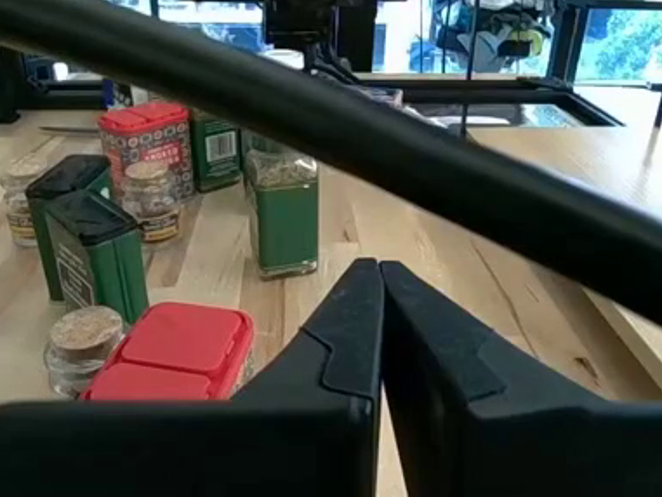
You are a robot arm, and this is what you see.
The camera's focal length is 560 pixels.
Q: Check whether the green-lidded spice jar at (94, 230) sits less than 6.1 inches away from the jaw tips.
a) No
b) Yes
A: a) No
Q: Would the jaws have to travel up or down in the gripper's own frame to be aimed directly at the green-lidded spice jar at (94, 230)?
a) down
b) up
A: a) down
